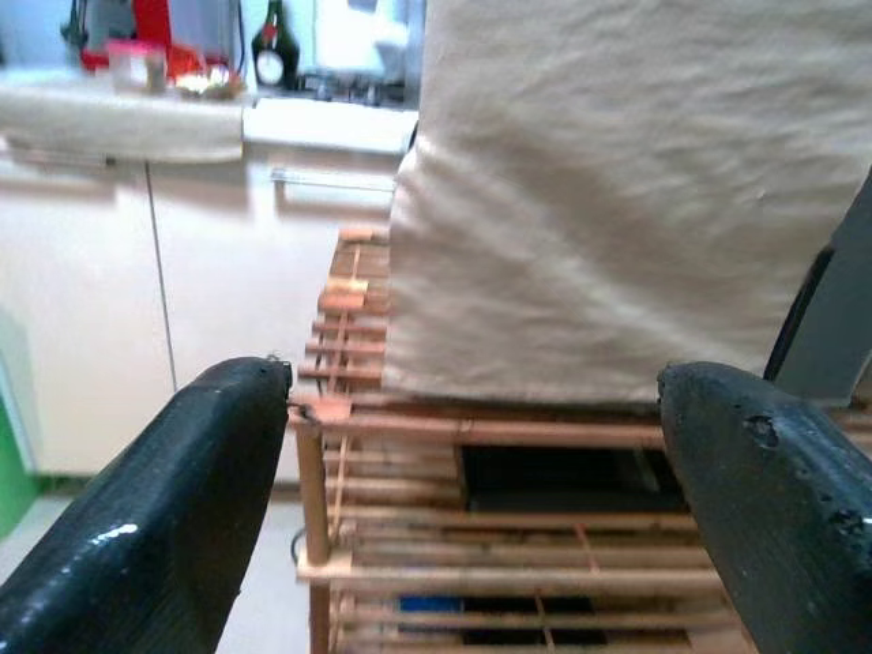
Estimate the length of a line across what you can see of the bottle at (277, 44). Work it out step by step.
True span ≈ 9.1 cm
Endpoints: (252, 44), (296, 44)
Span in the image = 296 - 252 = 44 px
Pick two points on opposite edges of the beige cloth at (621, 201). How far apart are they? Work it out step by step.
True span ≈ 33.0 cm
Endpoints: (395, 201), (850, 201)
Span in the image = 850 - 395 = 455 px
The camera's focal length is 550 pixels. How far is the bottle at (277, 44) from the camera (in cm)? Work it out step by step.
Depth = focal length * true span / span in the image = 550 * 9.1 / 44 = 113.8 cm
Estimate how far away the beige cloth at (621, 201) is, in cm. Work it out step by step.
Depth = focal length * true span / span in the image = 550 * 33.0 / 455 = 39.9 cm
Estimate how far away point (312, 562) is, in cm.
54.7
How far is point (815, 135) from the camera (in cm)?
37.3
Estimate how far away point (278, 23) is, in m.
1.16
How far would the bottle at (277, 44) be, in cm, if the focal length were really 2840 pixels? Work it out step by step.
Depth = focal length * true span / span in the image = 2840 * 9.1 / 44 = 587.4 cm
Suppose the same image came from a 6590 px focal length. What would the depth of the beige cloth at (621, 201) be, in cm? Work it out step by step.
Depth = focal length * true span / span in the image = 6590 * 33.0 / 455 = 478.0 cm
